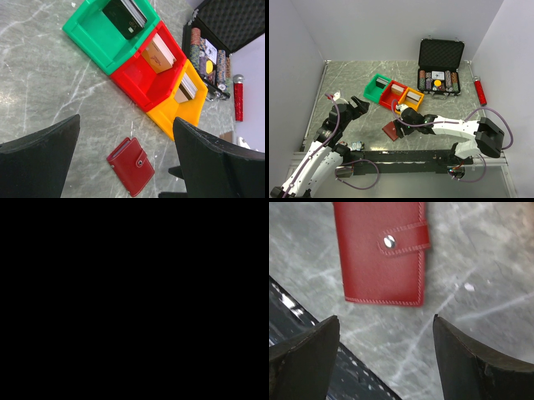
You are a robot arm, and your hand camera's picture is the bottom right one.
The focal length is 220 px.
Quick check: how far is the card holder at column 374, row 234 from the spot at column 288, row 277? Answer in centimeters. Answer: I get 12.0 centimeters.
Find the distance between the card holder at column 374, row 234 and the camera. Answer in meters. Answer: That's 0.176 meters.
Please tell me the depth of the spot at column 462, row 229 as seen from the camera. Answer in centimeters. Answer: I'd say 17.5 centimeters.
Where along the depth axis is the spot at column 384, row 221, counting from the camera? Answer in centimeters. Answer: 17.1 centimeters, roughly.
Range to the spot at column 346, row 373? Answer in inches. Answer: It's about 9.7 inches away.
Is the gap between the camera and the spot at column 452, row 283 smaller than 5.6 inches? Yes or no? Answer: no
